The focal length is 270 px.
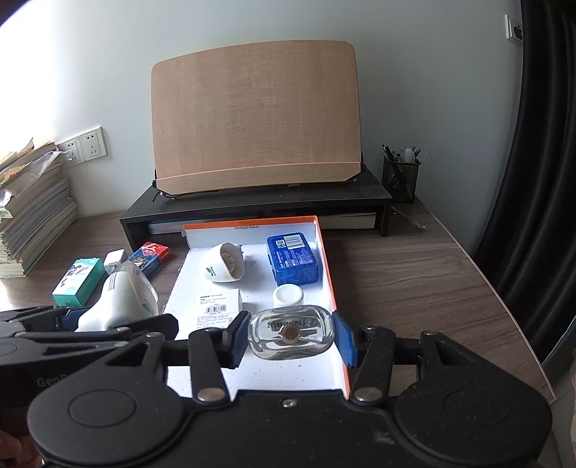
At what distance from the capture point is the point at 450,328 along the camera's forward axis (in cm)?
29.2

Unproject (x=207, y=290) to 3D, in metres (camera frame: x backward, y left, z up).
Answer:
(-0.373, 0.119, -0.056)

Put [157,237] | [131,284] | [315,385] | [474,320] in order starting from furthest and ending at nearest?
[157,237], [474,320], [315,385], [131,284]

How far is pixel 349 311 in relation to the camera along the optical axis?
0.33 m

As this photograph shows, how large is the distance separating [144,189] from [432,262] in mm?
683

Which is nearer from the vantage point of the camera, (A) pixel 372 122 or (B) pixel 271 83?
(B) pixel 271 83

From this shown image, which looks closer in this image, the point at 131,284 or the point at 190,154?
the point at 131,284

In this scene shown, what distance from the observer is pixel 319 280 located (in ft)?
1.22

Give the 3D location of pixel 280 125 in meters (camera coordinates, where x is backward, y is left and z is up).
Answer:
(-0.436, 0.015, 0.223)

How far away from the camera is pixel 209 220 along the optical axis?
1.483 feet

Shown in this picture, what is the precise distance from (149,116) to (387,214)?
570 millimetres

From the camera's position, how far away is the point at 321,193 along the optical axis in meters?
0.44

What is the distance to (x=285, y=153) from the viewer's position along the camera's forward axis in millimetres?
455

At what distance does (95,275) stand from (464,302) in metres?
0.61

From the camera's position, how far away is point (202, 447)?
0.04m

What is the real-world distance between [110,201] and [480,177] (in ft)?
3.49

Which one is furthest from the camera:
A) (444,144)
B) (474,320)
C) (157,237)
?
(444,144)

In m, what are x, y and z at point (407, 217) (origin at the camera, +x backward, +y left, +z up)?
(-0.508, -0.240, 0.071)

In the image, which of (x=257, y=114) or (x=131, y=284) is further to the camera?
(x=257, y=114)

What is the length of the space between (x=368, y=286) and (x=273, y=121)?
0.32 meters

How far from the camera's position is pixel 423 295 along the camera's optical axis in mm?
343

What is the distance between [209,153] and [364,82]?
0.37 m

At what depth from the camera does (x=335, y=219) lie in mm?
468
